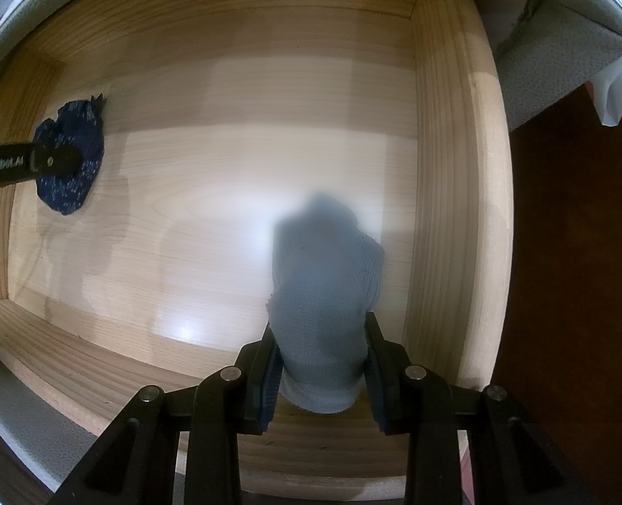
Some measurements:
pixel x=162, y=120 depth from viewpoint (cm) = 15.2
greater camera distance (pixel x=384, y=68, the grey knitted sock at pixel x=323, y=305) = pixel x=384, y=68
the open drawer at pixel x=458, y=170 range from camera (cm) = 9.2
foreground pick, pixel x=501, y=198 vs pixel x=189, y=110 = pixel x=501, y=198
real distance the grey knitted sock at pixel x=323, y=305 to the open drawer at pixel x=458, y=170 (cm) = 7.1
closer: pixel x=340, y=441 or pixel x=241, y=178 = pixel x=340, y=441
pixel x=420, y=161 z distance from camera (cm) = 14.0
